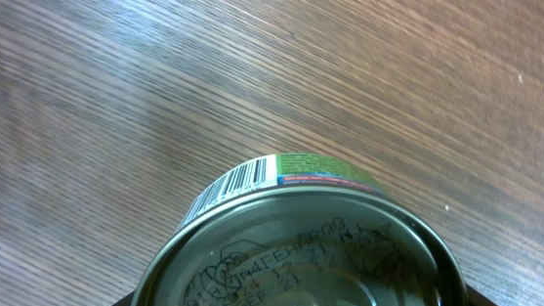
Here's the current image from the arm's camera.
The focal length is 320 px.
How distant is the barcoded tin at x=300, y=267 from the gripper fingertips (m)?
Answer: approximately 0.027 meters
